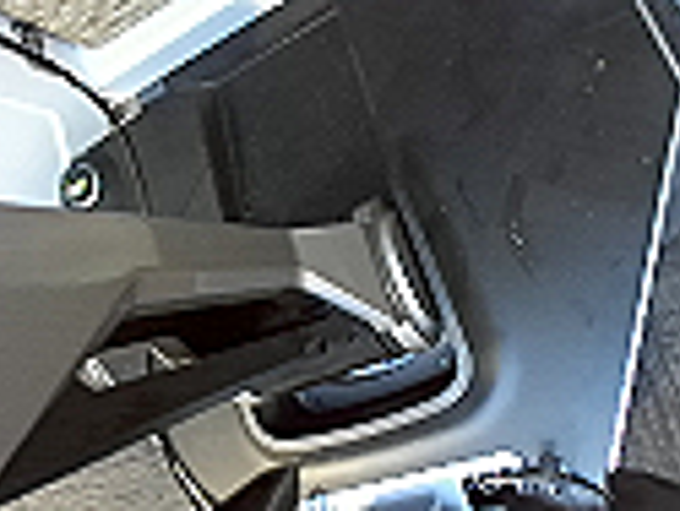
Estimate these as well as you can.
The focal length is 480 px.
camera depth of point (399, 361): 44.7 centimetres
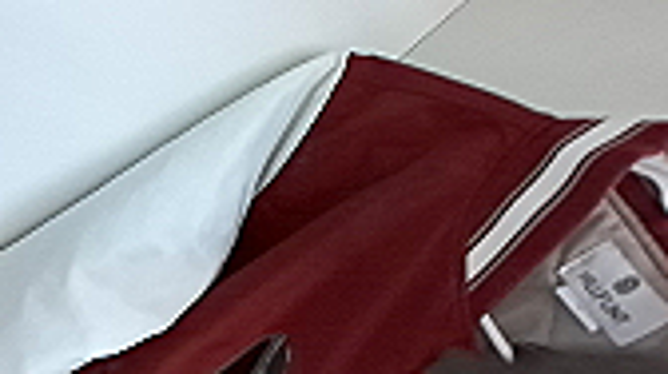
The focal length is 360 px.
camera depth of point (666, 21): 27.5 centimetres
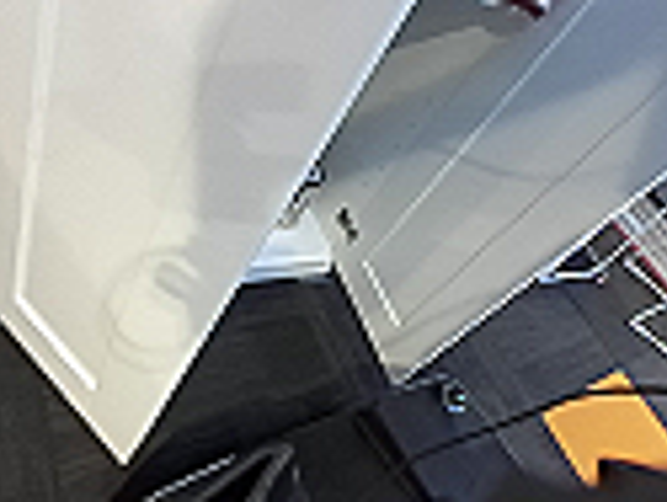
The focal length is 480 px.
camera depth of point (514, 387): 143.4 centimetres
